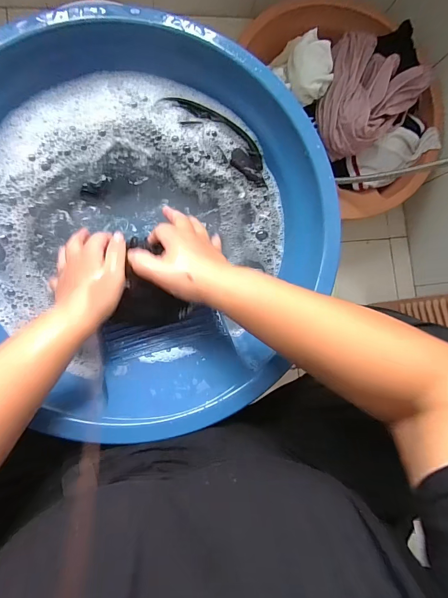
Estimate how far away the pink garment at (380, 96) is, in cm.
70.4
